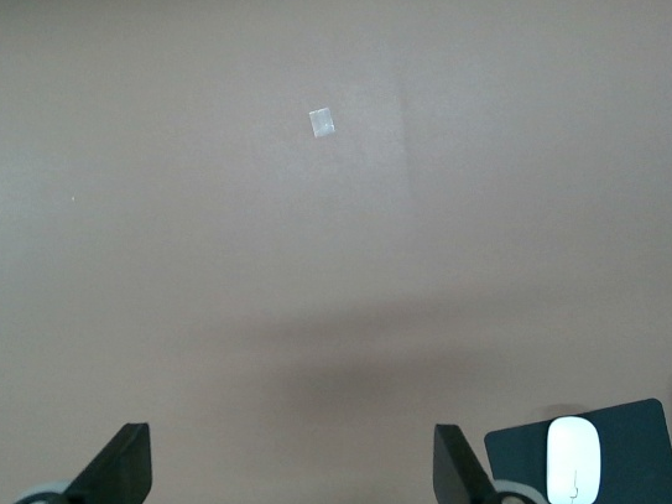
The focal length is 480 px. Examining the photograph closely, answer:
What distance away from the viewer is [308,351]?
58.8 cm

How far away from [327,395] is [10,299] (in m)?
0.43

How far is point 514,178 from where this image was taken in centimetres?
54.7

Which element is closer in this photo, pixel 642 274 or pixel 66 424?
pixel 642 274

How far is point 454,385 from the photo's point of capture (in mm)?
578

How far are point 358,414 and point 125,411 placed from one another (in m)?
0.30

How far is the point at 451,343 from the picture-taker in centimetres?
57.3

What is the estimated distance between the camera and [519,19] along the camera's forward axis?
52.7cm

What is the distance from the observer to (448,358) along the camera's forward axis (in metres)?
0.57

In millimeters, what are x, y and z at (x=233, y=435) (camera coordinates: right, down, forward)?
(-132, 235, 609)

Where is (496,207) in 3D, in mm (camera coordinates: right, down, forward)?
(183, -51, 552)

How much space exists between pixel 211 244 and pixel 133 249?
0.333 ft

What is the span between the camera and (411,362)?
57.9 centimetres

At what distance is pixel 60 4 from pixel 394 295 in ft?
1.75

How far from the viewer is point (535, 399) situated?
572 mm

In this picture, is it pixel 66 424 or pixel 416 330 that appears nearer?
pixel 416 330

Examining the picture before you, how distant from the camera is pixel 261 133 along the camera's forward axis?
1.849 ft

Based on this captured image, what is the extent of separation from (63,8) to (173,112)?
18.4 centimetres

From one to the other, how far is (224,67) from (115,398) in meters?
0.44

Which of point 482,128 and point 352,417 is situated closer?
point 482,128

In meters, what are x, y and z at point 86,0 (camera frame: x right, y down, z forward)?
(-0.299, -0.301, 0.562)
